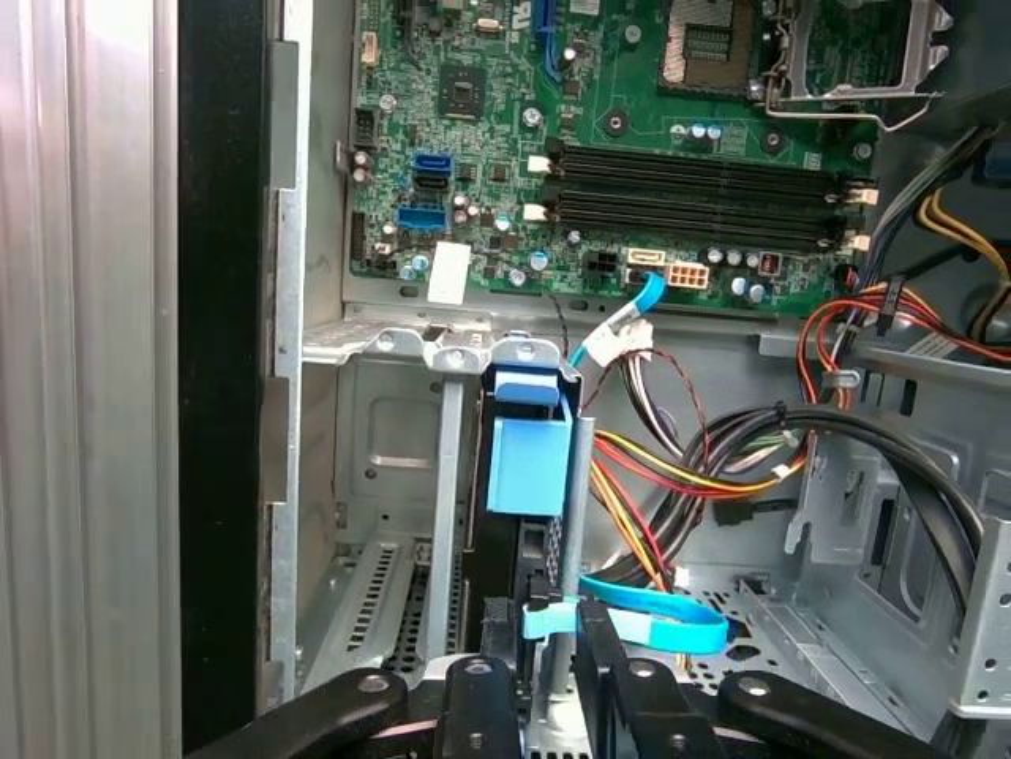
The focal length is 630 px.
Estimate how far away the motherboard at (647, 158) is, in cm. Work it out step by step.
Actual size ≈ 24.4 cm
Opposite edges: (349, 158), (872, 158)
Size in pixels = 872 - 349 = 523 px
Distance = focal length * actual size / size in pixels = 630 * 24.4 / 523 = 29.4 cm
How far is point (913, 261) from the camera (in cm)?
31.4
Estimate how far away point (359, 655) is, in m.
0.22
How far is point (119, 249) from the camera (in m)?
0.31
